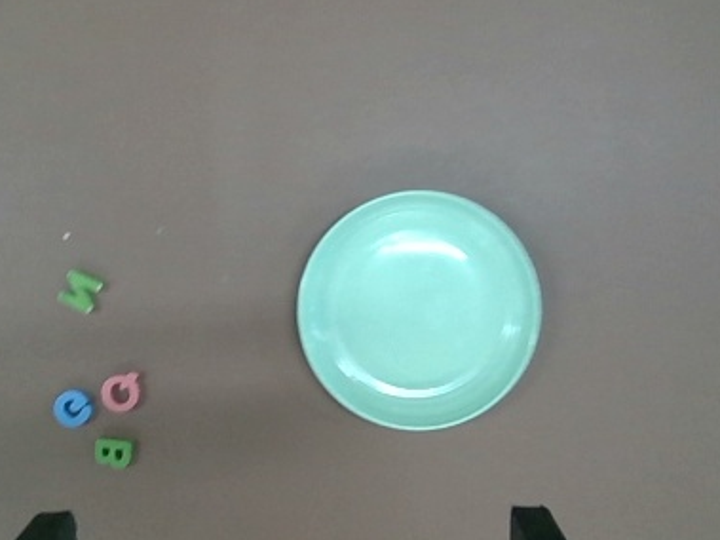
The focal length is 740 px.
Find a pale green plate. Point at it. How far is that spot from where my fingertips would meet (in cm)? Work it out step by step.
Where the fingertips would meet: at (294, 521), depth ≈ 16.4 cm
Pale green plate: at (420, 289), depth ≈ 62.4 cm
Ahead = object depth - fingertip depth = 62.4 - 16.4 = 46.0 cm
Right of the fingertips ≈ 7.7 cm
Down from the fingertips ≈ -2.9 cm
Total distance = sqrt(ahead^2 + right^2 + down^2) = sqrt(46.0^2 + 7.7^2 + (-2.9)^2) = 46.7 cm
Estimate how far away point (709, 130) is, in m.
0.615
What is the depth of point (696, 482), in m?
0.626
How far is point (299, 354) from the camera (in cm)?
63.4
